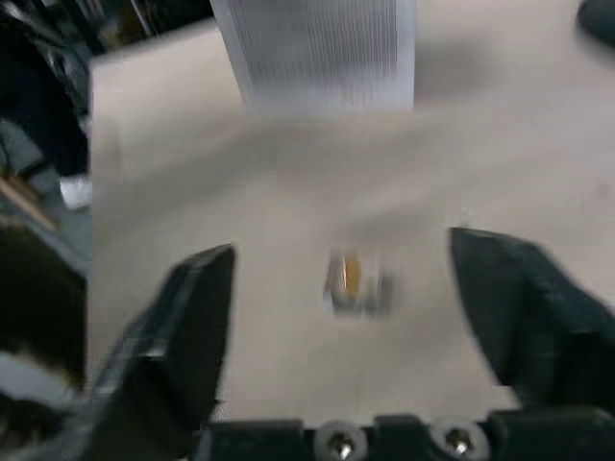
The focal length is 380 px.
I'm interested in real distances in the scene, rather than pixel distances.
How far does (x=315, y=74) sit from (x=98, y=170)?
8.64 inches

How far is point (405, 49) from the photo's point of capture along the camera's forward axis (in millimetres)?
285

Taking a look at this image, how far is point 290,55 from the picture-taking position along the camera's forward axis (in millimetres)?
322

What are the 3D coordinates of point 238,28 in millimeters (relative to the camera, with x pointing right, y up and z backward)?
(-55, 174, -323)

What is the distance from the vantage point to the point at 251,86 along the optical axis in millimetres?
352

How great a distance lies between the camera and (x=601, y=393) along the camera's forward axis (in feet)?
0.20

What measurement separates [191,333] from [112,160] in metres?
0.34

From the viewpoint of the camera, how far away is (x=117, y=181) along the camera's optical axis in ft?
1.09

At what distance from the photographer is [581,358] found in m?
0.06

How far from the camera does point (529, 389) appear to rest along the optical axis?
7.0 centimetres

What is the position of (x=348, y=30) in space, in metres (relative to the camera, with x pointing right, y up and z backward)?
(0.035, 0.156, -0.293)

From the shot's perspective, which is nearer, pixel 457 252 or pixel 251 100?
pixel 457 252

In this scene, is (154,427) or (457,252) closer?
(154,427)

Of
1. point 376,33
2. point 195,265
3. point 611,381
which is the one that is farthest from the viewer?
point 376,33

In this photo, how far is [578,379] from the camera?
6.3 centimetres

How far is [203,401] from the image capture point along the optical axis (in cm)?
7.5

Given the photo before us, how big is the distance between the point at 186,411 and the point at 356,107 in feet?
0.99

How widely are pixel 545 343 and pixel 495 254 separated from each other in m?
0.02

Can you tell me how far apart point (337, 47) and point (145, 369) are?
0.986 ft

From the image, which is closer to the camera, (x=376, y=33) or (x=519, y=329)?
(x=519, y=329)

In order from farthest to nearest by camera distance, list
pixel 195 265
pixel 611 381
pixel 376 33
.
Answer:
pixel 376 33 > pixel 195 265 > pixel 611 381

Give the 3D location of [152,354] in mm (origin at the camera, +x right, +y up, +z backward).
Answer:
(-25, -21, -62)

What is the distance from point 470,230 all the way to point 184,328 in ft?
0.24
